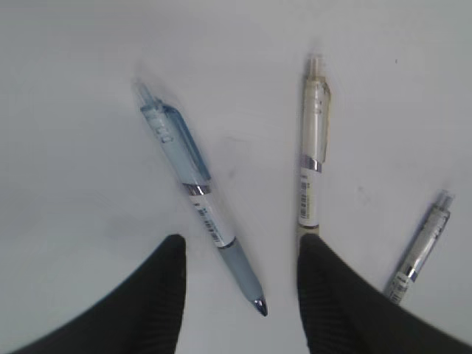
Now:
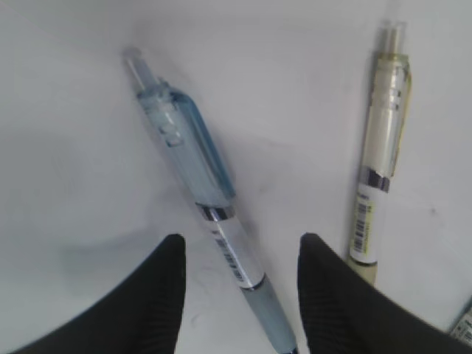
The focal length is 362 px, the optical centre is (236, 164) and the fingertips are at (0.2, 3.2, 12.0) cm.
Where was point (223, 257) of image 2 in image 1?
[203, 223]
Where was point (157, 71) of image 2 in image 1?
[154, 93]
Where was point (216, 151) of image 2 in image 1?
[196, 146]
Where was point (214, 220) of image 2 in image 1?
[195, 195]
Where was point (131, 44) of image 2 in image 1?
[136, 75]
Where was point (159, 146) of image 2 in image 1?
[156, 144]
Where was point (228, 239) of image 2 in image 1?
[207, 209]
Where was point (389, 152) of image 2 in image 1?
[318, 144]
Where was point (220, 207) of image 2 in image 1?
[200, 186]
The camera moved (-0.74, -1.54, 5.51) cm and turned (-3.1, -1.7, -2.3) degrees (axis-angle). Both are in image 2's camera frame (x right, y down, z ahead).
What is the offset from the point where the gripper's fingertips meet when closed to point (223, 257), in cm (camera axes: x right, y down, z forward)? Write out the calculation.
Same point in image 1: (203, 223)
Lens distortion: small
Corrected for the turn = (203, 223) rotated by (3.1, 1.7, 2.3) degrees = (212, 202)
Shift in y = 202 - 257 = -55 px
Pixels from centre = 202 - 164 = 38 px
Depth = (focal length * move down - pixels from centre * move ahead) / shift = (362 * (-1.54) - 38 * 5.51) / (-55) = (-557.48 - 209.38) / (-55) = -766.86 / (-55) = 13.9 cm
Right of the camera = (x - centre x) * depth / focal length = (223 - 236) * 13.9 / 362 = -0.5 cm
Down from the camera = (y - centre y) * depth / focal length = (257 - 164) * 13.9 / 362 = 3.6 cm
Offset = (right, down, depth) - fingertips = (-0.5, 3.6, 13.9) - (0.2, 3.2, 12.0) = (-0.7, 0.4, 1.9) cm
Would closing now pinch that exact spot? no
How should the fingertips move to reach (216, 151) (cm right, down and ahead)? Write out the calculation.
Same point in image 1: (196, 146)
Lens distortion: small
Corrected for the turn = (196, 146) rotated by (3.1, 1.7, 2.3) degrees = (208, 125)
Shift in y = 125 - 151 = -26 px
Pixels from centre = 125 - 164 = -39 px
Depth = (focal length * move down - pixels from centre * move ahead) / shift = (362 * (-1.54) - (-39) * 5.51) / (-26) = (-557.48 - (-214.89)) / (-26) = -342.59 / (-26) = 13.2 cm
Right of the camera = (x - centre x) * depth / focal length = (216 - 236) * 13.2 / 362 = -0.7 cm
Down from the camera = (y - centre y) * depth / focal length = (151 - 164) * 13.2 / 362 = -0.5 cm
Offset = (right, down, depth) - fingertips = (-0.7, -0.5, 13.2) - (0.2, 3.2, 12.0) = (-0.9, -3.7, 1.2) cm
Would closing now pinch that exact spot? no
